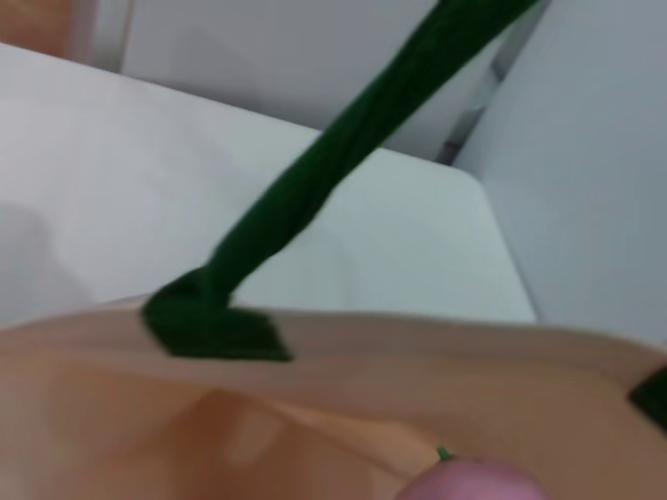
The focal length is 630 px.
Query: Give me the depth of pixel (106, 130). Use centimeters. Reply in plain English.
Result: In this image, the depth of pixel (106, 130) is roughly 54.2 cm.
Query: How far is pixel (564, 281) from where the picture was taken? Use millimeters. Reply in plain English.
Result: The depth of pixel (564, 281) is 579 mm.
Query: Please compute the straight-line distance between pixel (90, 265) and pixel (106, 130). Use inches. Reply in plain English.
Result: The distance of pixel (90, 265) from pixel (106, 130) is about 6.3 in.
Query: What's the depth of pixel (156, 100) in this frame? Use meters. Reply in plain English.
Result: The range from the camera to pixel (156, 100) is 0.602 m.
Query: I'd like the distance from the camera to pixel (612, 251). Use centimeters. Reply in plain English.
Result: Measured from the camera, pixel (612, 251) is 52.8 cm away.
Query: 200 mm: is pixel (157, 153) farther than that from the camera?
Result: yes
